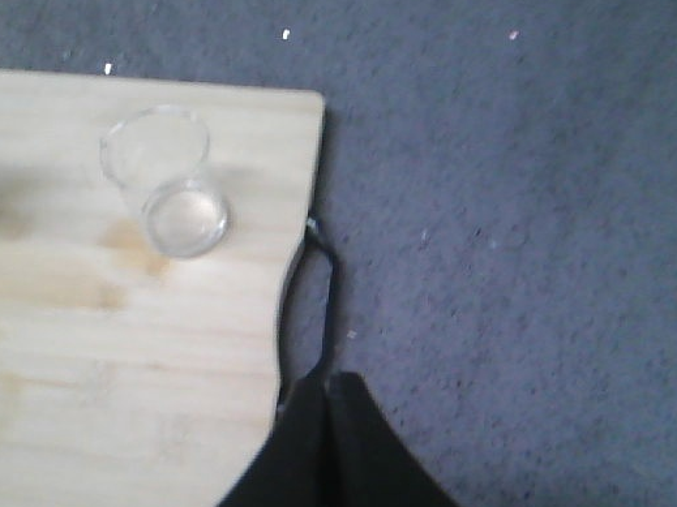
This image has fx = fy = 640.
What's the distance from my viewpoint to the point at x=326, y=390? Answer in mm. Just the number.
109

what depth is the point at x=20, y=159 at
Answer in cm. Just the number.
36.6

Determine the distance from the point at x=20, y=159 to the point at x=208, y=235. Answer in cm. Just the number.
12.6

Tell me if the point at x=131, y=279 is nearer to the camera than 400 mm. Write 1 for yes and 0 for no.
1

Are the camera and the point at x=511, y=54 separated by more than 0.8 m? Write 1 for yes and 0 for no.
0

